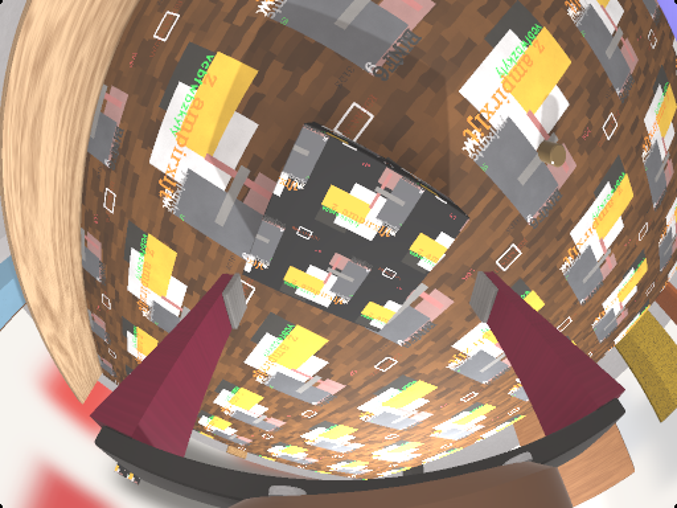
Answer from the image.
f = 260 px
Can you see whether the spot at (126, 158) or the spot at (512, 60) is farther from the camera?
That would be the spot at (126, 158).
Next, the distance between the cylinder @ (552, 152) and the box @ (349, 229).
Straight line: 228mm.
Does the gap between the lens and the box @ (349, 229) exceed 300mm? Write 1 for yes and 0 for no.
0
